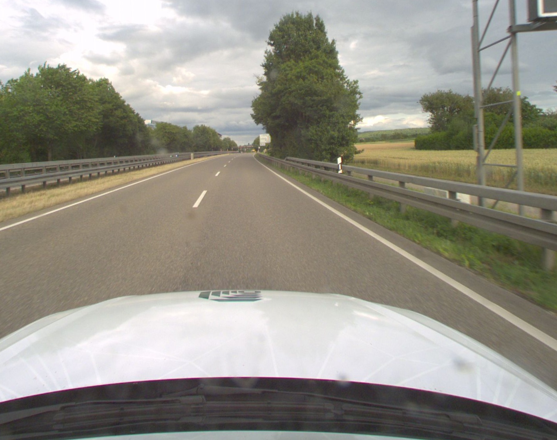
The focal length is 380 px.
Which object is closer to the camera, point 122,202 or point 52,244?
point 52,244

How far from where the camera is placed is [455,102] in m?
70.1

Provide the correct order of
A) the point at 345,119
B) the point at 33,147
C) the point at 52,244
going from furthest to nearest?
the point at 33,147, the point at 345,119, the point at 52,244

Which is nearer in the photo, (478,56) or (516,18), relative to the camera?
(516,18)

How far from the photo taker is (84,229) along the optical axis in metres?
7.01

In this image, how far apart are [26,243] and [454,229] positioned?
7188 millimetres

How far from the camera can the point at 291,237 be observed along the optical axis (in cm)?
667

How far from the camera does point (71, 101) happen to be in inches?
1501

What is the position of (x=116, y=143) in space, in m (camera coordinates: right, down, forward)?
(-27.07, -12.18, 59.25)

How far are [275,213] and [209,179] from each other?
10.5 metres

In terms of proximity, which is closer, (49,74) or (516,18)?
(516,18)

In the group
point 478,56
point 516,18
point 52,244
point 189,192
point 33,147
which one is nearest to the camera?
point 516,18

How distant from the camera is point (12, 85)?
3030 centimetres

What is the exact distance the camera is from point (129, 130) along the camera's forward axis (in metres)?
56.9

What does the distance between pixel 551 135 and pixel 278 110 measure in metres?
32.4

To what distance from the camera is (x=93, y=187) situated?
14.4 meters

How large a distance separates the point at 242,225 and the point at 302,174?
13855 mm

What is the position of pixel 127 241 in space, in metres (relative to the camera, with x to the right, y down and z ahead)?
(-2.52, 0.37, 6.19)

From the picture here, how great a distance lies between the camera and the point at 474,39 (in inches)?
274

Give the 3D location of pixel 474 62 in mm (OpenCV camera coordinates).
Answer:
(3515, -2852, 7078)

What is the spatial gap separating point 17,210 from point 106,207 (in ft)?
6.98

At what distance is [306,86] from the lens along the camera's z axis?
24956 millimetres

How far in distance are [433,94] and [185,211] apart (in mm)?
69435
